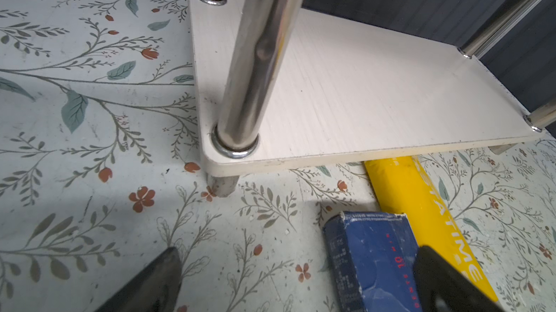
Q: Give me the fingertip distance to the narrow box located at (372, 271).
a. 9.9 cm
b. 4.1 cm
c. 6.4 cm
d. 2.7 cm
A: a
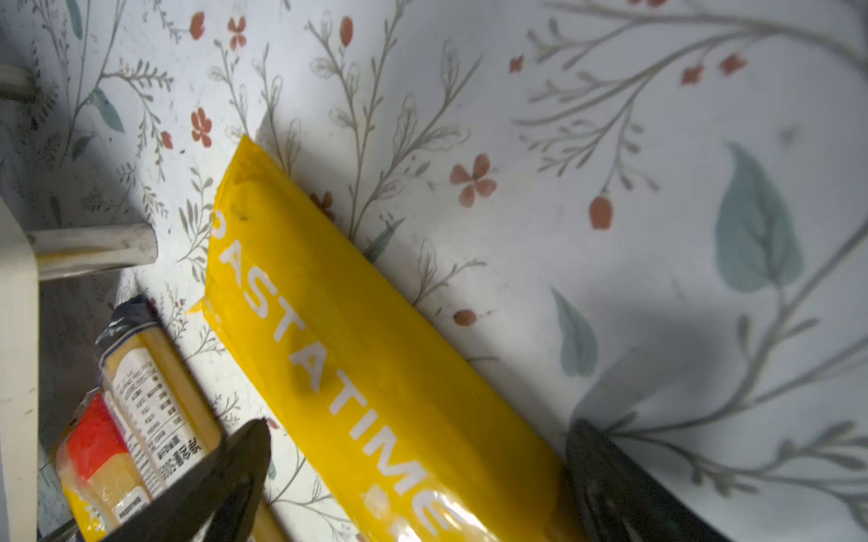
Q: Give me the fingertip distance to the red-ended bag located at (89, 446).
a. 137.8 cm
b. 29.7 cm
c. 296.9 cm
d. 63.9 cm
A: b
